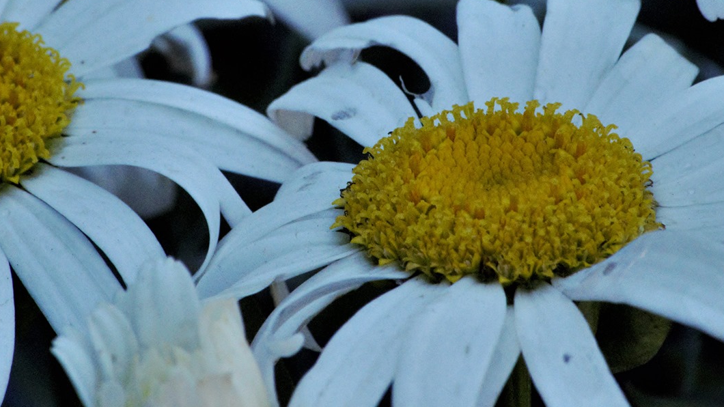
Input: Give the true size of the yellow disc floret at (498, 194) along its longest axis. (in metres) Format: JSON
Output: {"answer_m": 0.025}
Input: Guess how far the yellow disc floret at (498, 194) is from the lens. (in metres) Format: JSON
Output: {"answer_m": 0.179}
